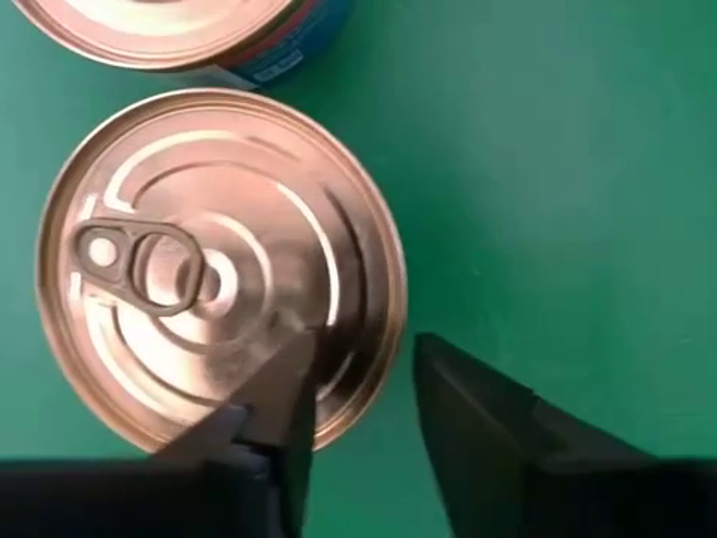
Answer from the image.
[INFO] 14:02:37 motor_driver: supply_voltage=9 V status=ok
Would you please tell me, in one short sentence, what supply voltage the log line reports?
The log line reports a supply voltage of 9 V.
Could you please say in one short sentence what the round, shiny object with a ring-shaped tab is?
It is a metal can with a pull-tab lid.
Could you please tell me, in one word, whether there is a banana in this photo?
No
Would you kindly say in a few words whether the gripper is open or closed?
It is open.
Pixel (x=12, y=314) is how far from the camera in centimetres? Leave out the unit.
14.8
